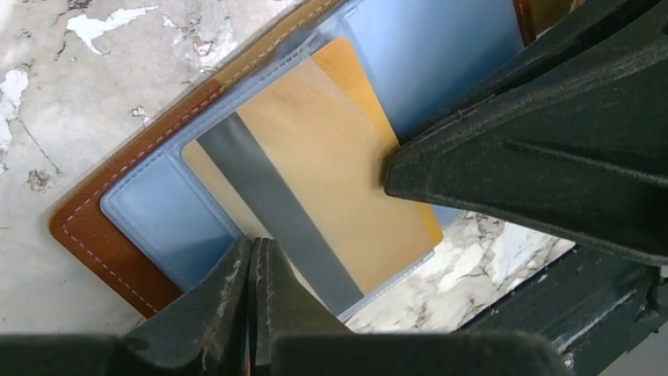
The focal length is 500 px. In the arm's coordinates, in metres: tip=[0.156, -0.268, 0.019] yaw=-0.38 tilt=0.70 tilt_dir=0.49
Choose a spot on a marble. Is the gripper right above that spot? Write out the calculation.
Marble: pixel (2, 26)
Spot straight below the gripper: (241, 236)
Gap right in the picture ≈ -0.055 m
Gap up in the picture ≈ 0.065 m
Picture right, in the arm's axes = (cos(yaw), sin(yaw)) = (cos(-0.38), sin(-0.38)) = (0.929, -0.371)
Picture up, in the arm's axes = (-sin(yaw), cos(yaw)) = (0.371, 0.929)
Move = gap right * picture right + gap up * picture up = -0.055 * (0.929, -0.371) + 0.065 * (0.371, 0.929) = (-0.027, 0.081) m
Target = tip + move = (0.156, -0.268) + (-0.027, 0.081) = (0.129, -0.187) m
Length of the move = sqrt((-0.027)^2 + 0.081^2) = 0.085 m
Lined up (within 0.02 m)? 0.085 >= 0.02, so no
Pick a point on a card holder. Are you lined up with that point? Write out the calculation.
Card holder: pixel (423, 11)
Spot straight below the gripper: (241, 236)
Gap right in the picture ≈ 0.054 m
Gap up in the picture ≈ 0.067 m
Picture right, in the arm's axes = (cos(yaw), sin(yaw)) = (cos(-0.38), sin(-0.38)) = (0.929, -0.371)
Picture up, in the arm's axes = (-sin(yaw), cos(yaw)) = (0.371, 0.929)
Move = gap right * picture right + gap up * picture up = 0.054 * (0.929, -0.371) + 0.067 * (0.371, 0.929) = (0.075, 0.042) m
Target = tip + move = (0.156, -0.268) + (0.075, 0.042) = (0.231, -0.226) m
Length of the move = sqrt(0.075^2 + 0.042^2) = 0.086 m
Lined up (within 0.02 m)? 0.086 >= 0.02, so no
